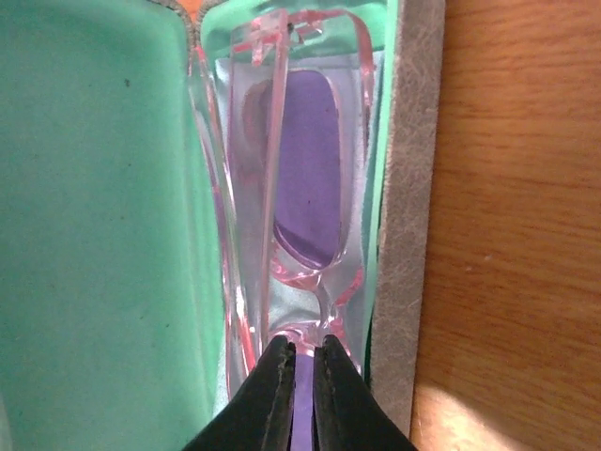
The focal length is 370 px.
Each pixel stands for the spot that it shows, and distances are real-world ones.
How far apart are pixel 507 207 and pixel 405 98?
0.028 m

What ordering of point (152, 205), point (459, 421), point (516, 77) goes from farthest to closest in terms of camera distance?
point (152, 205) > point (459, 421) > point (516, 77)

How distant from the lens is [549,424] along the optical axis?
70mm

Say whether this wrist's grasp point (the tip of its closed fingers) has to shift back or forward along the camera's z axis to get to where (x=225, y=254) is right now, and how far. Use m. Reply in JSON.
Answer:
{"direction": "forward", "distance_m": 0.020}

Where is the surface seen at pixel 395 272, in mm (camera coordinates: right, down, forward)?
(19, 10, 73)

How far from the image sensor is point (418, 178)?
0.234 feet

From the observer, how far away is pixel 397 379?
8.2 centimetres

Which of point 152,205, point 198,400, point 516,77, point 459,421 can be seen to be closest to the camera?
point 516,77

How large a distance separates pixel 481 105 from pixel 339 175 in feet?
0.108

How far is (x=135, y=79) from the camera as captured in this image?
0.099 meters

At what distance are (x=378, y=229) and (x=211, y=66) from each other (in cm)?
6.7

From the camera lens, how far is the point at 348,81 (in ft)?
0.266

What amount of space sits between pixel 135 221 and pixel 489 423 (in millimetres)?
103

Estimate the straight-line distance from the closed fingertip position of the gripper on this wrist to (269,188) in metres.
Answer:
0.043

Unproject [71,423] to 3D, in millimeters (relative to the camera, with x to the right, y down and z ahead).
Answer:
(-64, 56, 101)

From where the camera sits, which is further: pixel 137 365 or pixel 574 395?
pixel 137 365

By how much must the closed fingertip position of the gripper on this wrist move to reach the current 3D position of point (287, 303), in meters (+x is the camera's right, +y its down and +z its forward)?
(-0.005, -0.010, 0.008)

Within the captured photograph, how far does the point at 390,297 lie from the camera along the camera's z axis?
0.242ft

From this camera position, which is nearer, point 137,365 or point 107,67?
point 107,67

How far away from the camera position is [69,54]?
0.286ft

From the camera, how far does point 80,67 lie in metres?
0.089

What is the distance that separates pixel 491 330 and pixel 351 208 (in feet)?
0.128

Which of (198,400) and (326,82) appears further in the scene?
(198,400)

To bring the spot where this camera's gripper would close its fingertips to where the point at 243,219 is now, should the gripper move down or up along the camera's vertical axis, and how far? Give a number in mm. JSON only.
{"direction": "up", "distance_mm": 34}

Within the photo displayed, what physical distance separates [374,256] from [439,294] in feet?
0.073

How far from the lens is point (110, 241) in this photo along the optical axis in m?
0.103

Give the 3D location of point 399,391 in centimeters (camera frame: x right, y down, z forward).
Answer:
(2.3, 3.9, 8.4)
